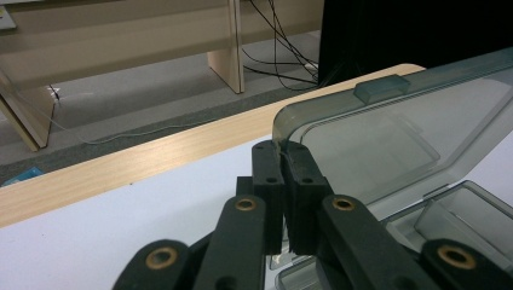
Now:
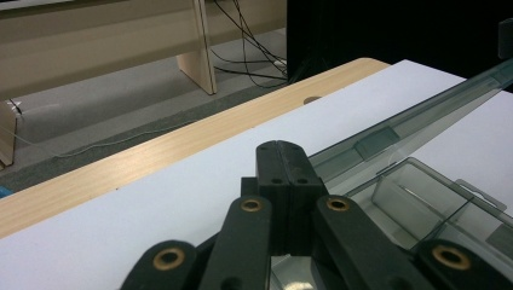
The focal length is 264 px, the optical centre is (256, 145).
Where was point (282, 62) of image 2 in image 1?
[314, 65]
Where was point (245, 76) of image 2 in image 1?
[273, 77]
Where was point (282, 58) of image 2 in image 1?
[314, 62]
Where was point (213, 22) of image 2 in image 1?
[246, 20]
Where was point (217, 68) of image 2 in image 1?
[246, 67]
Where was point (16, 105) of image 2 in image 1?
[55, 91]
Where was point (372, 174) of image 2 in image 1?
[417, 197]
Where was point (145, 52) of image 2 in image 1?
[177, 47]
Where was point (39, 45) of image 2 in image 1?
[79, 35]
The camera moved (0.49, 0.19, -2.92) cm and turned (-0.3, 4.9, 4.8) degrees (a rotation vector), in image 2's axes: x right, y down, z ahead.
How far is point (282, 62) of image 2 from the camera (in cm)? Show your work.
Match in image 1: (314, 65)
Lens distortion: small
Corrected for the turn = (314, 65) rotated by (0.3, -4.9, -4.8) degrees = (284, 61)
Parallax in x = 284 − 282 = 2 px, too small to triangulate
Depth by eye ≈ 207.3 cm
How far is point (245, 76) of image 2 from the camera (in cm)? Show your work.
Match in image 1: (273, 77)
Lens distortion: small
Corrected for the turn = (273, 77) rotated by (0.3, -4.9, -4.8) degrees = (245, 75)
Parallax in y = 75 − 76 = -1 px, too small to triangulate
Depth by eye ≈ 195.8 cm
